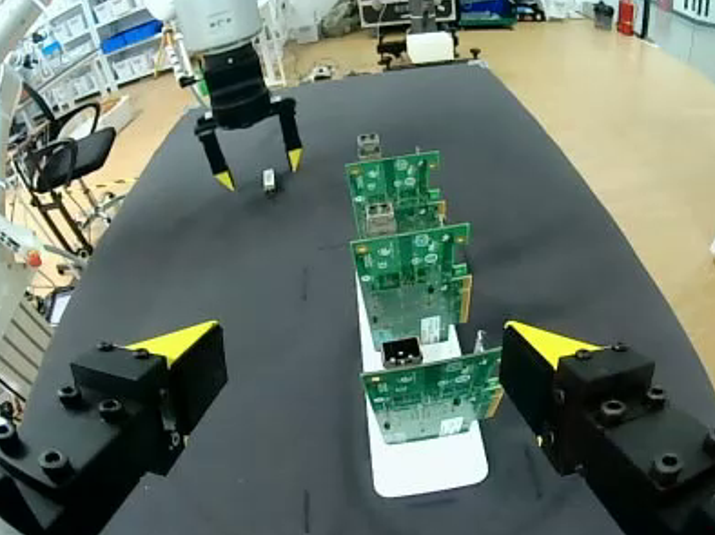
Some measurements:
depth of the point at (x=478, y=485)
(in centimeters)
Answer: 23.1 cm
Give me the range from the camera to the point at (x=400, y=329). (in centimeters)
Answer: 26.9 cm
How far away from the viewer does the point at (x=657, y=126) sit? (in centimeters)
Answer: 166.8 cm
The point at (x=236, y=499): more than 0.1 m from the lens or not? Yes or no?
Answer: yes
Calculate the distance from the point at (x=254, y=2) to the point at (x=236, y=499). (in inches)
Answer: 18.8 in
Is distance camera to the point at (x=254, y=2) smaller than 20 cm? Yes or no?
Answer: no
